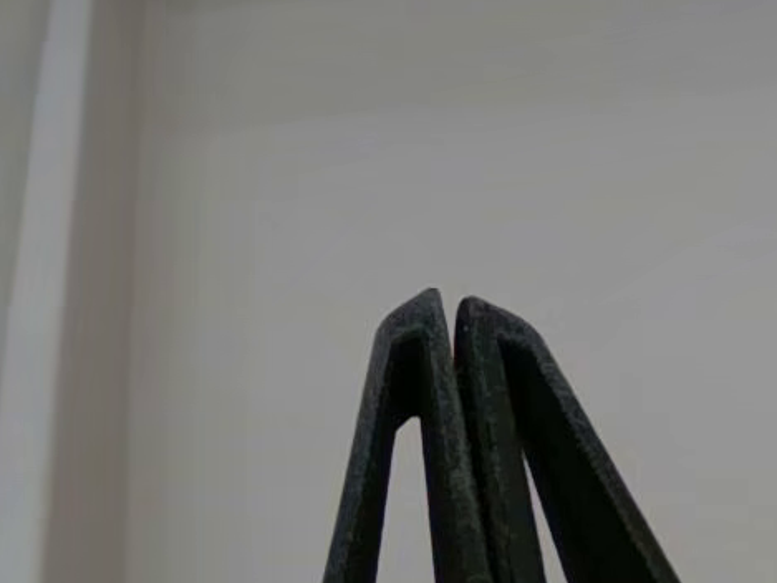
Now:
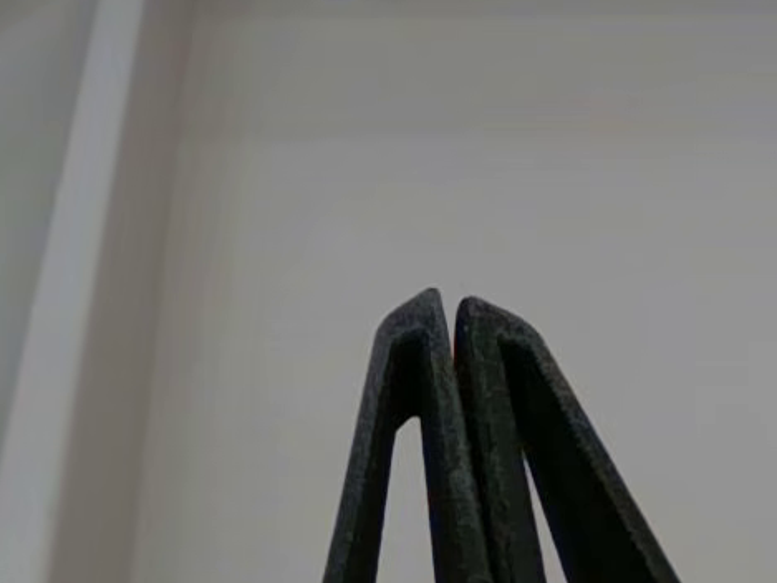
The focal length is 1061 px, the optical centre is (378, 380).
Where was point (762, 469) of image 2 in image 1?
[714, 413]
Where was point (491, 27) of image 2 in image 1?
out of view
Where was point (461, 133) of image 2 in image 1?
[411, 108]
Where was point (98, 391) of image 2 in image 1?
[77, 390]
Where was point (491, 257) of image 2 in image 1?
[446, 229]
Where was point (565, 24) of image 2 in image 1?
out of view
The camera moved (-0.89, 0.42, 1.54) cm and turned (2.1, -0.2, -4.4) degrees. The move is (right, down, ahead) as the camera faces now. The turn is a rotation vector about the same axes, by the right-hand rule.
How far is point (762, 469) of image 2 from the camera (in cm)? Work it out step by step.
Match in image 1: (714, 413)
Lens distortion: small
Corrected for the turn = (714, 413) rotated by (-2.1, 0.2, 4.4) degrees = (714, 478)
Shift in x = 714 - 762 = -48 px
Pixels from centre = 714 - 378 = 336 px
Depth = (focal length × move right - pixels from centre × move ahead) / shift = (1061 × (-0.89) - 336 × 1.54) / (-48) = (-944.29 - 517.44) / (-48) = -1461.73 / (-48) = 30.5 cm
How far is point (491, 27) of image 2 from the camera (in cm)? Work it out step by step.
Match in image 1: out of view, so can't triangulate
Depth by eye ≈ 42.0 cm
